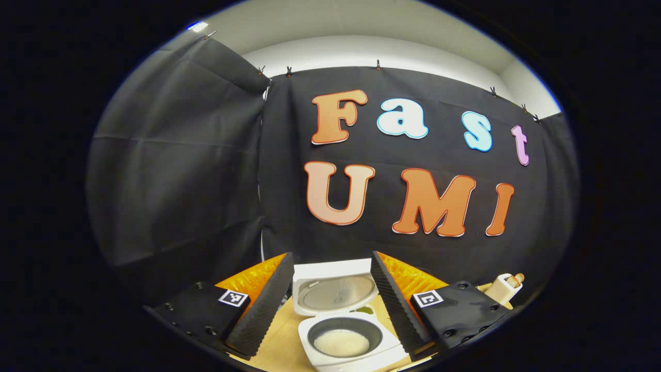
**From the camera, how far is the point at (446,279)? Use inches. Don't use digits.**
Twenty-one inches

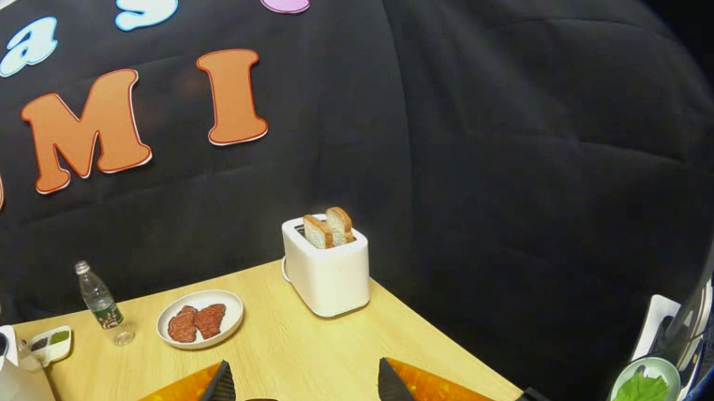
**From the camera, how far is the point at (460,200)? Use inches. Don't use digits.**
Thirty-four inches

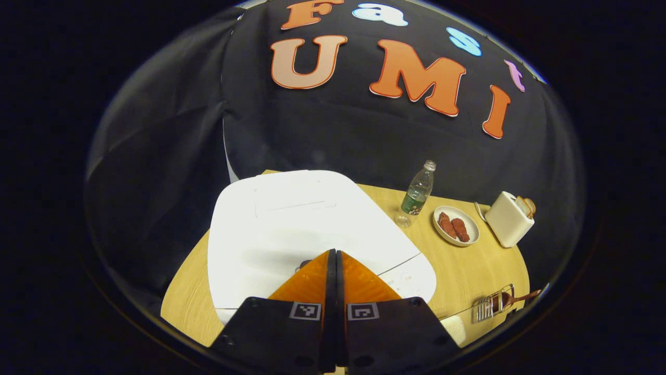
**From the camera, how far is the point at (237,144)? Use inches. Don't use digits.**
Twenty-nine inches

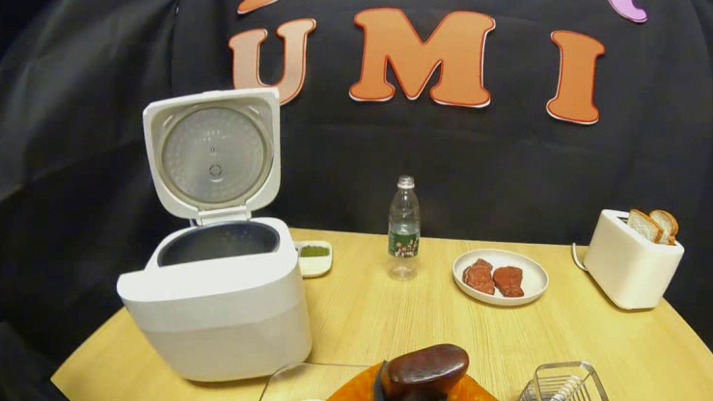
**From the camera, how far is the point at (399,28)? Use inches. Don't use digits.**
Twenty-seven inches

